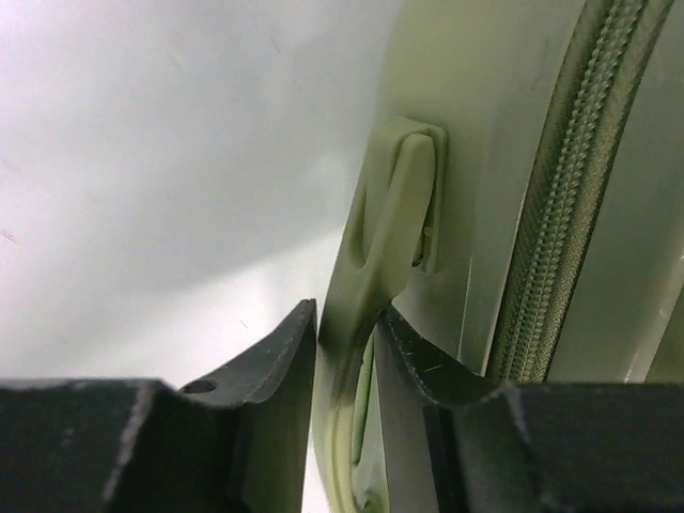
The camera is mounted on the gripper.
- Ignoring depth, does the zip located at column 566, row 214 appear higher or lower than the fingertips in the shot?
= Higher
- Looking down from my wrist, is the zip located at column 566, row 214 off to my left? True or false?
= False
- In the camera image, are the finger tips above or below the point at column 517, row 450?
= Above
